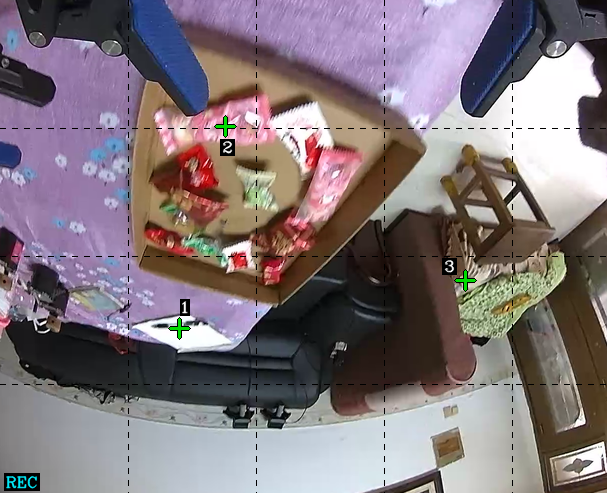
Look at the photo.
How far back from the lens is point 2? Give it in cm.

Around 21.2 cm

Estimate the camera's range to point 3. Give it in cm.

Around 142.6 cm

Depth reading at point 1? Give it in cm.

Around 62.3 cm

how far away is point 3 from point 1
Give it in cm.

Around 136.2 cm

